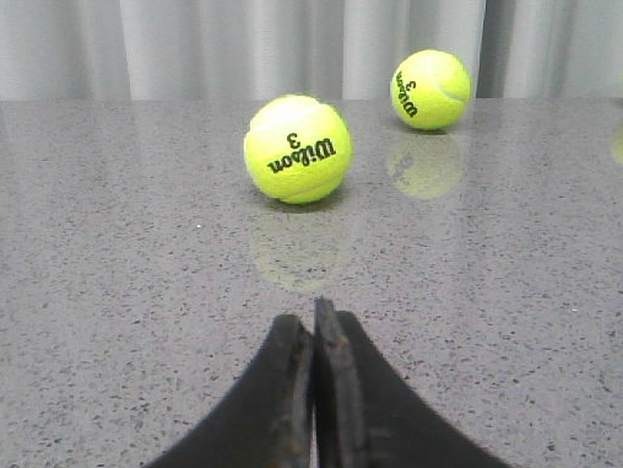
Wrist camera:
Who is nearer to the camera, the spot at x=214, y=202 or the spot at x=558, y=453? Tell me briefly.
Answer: the spot at x=558, y=453
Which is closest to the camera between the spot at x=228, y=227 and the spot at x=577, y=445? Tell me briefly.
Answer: The spot at x=577, y=445 is closer to the camera.
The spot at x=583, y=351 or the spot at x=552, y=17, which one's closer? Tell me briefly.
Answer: The spot at x=583, y=351.
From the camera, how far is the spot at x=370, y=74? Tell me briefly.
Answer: Looks like 0.645 m.
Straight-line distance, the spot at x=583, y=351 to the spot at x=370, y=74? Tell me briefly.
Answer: Straight line: 0.453 m.
